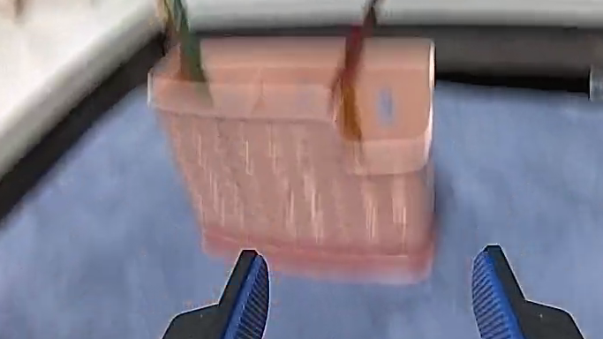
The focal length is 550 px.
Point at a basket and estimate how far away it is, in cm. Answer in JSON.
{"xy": [275, 179], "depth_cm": 35.6}
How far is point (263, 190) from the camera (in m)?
0.366
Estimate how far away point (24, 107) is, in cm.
55.2
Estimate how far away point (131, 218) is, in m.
0.461
